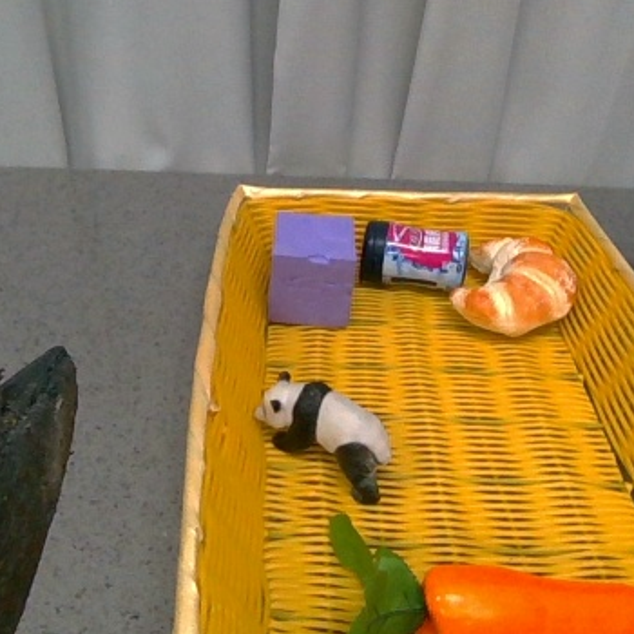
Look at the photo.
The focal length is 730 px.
the move, not forward, that aims the claw at the yellow basket at x=203, y=468, in cm? Number only. Count right and up as positive. Answer: [-6, -19]
How far does the camera sit from the yellow basket at x=203, y=468, in cm? Number only. Answer: 34
